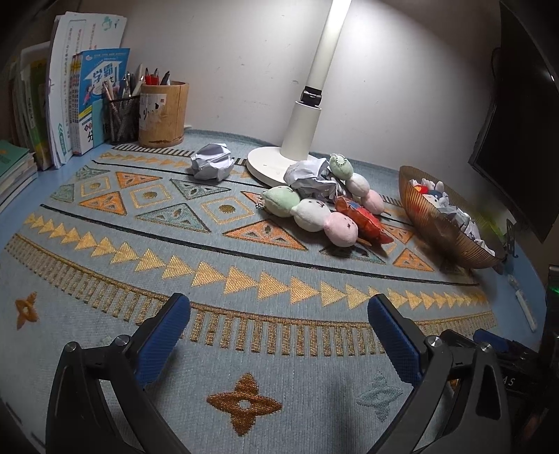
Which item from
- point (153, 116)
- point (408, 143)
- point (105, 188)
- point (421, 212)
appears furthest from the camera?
point (408, 143)

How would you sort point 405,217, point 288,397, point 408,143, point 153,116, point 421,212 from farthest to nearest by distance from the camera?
point 408,143 > point 405,217 > point 153,116 > point 421,212 > point 288,397

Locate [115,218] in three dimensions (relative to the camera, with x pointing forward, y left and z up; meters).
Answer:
(0.181, 0.172, 0.015)

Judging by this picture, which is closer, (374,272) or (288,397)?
(288,397)

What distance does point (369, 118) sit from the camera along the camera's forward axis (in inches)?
14.35

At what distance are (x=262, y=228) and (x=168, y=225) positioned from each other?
0.323ft

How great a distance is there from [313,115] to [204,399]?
371 mm

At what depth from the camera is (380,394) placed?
113 mm

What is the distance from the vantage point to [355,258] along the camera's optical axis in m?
0.224

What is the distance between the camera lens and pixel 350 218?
0.231 m

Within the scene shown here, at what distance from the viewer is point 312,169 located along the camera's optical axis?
0.747 ft

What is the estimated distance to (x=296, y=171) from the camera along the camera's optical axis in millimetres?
242

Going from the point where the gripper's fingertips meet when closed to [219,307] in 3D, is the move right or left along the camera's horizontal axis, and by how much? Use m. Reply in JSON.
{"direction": "left", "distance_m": 0.042}

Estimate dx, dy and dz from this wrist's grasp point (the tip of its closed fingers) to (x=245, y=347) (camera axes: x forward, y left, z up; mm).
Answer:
(-1, 21, -42)

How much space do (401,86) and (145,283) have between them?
0.521 m

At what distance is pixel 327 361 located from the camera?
0.132 m

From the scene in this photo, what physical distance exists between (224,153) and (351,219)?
17.9 cm

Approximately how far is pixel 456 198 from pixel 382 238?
32.8 cm

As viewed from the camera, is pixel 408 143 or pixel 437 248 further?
pixel 408 143

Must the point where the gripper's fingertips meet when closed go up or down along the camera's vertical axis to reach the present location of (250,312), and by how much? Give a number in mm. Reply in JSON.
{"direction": "down", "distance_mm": 24}

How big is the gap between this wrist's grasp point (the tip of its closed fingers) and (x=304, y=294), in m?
0.052

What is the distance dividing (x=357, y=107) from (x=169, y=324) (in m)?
0.448

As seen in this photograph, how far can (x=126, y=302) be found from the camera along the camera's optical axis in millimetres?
125

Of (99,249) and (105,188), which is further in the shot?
(105,188)

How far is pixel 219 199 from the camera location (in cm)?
24.7

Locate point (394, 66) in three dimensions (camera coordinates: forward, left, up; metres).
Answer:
(0.281, -0.233, 0.332)

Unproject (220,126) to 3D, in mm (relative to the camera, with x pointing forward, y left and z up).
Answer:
(390, 116, 217)
